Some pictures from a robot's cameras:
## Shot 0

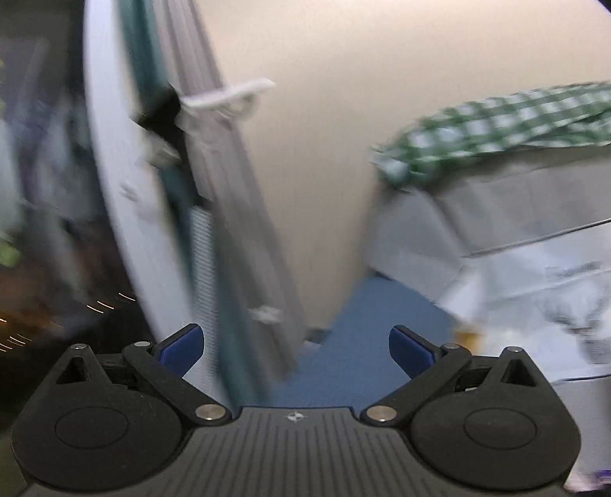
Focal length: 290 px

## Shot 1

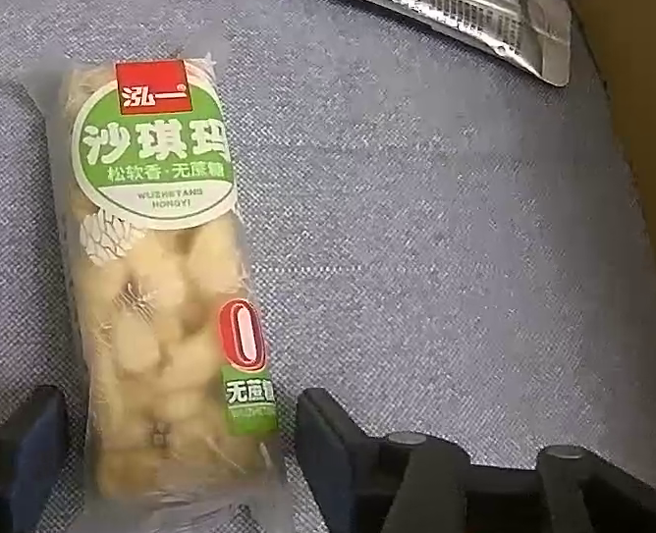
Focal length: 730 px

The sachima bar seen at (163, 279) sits 144 millimeters from the camera.
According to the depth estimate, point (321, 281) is 191 millimeters from the camera.
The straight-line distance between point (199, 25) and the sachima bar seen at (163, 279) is 99 millimeters.
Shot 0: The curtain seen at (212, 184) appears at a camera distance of 578 millimeters.
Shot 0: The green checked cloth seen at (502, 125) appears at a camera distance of 411 millimeters.
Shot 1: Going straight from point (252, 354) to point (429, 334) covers 66 millimeters.
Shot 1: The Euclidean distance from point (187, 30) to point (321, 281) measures 85 millimeters.
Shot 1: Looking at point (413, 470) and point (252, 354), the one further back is point (252, 354).
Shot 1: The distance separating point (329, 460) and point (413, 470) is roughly 26 millimeters.
